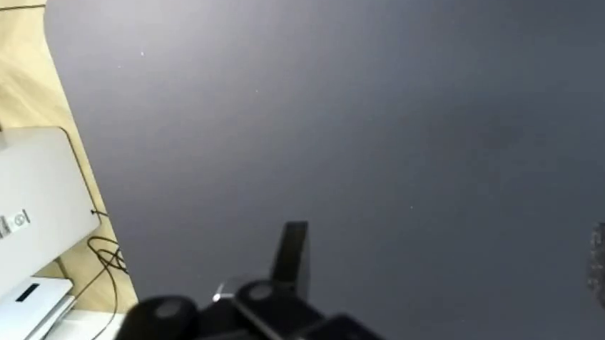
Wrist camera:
Pick the farther one: pixel (354, 184) or pixel (101, 254). Format: JSON
Answer: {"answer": "pixel (101, 254)"}
What's the camera-distance offset of pixel (153, 179) beyond pixel (581, 177) (millimetres)? Format: JSON
Answer: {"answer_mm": 150}
need distance pixel (101, 254) to pixel (354, 184)
(in millimetres) Format: JSON
Answer: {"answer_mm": 1758}
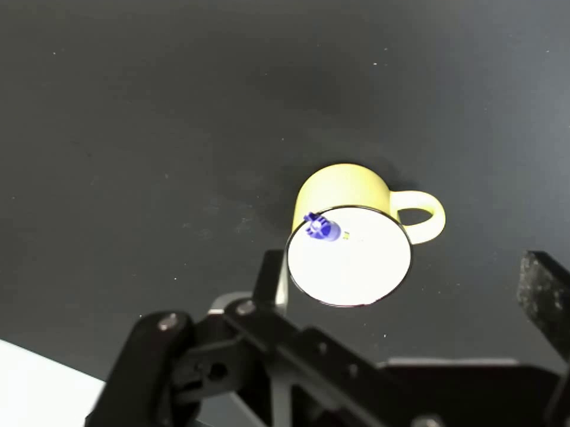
Pick the farther one: pixel (509, 190) or pixel (35, 296). Format: JSON
Answer: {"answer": "pixel (35, 296)"}
need distance pixel (399, 196) to pixel (35, 296)
(in millimetres) Format: JSON
Answer: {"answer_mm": 393}
